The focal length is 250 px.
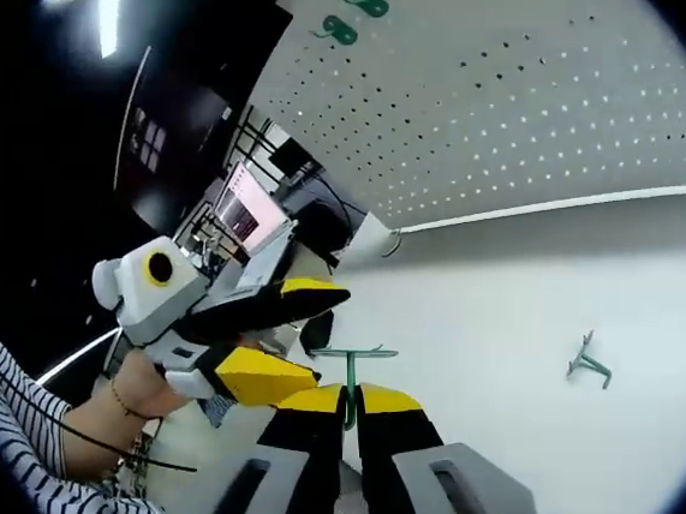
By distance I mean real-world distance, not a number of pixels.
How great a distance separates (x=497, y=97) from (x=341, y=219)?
7.989 ft

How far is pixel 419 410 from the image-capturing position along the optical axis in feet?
0.244

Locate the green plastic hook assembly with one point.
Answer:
[352,366]

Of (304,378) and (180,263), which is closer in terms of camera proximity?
(304,378)

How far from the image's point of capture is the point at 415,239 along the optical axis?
0.436m

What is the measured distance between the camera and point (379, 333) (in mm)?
357

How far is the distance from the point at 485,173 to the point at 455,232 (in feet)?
0.381

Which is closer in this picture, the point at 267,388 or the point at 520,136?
the point at 267,388

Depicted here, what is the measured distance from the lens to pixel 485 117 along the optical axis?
208mm

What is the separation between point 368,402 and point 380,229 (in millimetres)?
486

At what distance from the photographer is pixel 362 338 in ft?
1.235

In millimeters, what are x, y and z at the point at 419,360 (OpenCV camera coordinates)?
(90, 122, 271)

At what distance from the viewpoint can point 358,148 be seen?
1.150 ft

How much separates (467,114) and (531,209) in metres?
0.154

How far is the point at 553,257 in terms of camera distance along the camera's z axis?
0.685ft

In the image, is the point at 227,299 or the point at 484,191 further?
the point at 484,191

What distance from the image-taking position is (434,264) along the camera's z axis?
1.176 ft

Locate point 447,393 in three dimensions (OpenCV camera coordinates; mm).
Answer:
(107, 139, 217)
